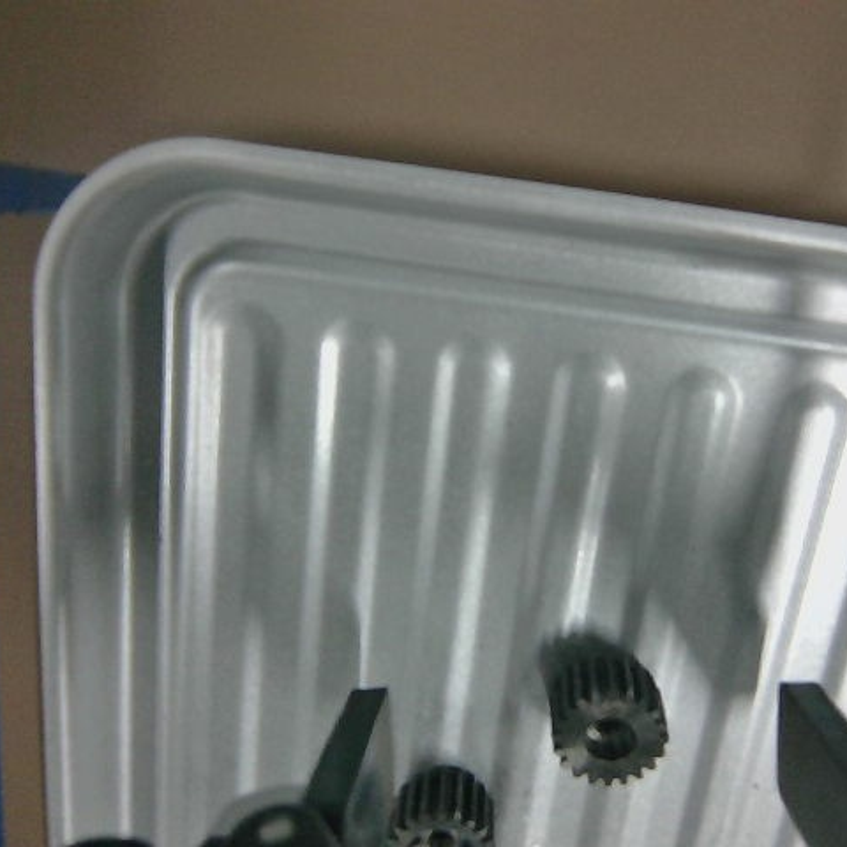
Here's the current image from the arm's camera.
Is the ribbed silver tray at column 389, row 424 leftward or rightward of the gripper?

left

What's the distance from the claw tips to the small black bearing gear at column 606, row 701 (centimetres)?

1.8

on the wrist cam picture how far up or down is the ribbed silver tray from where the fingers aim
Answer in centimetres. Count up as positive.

6.0

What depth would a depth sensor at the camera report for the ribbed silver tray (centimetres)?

14.2

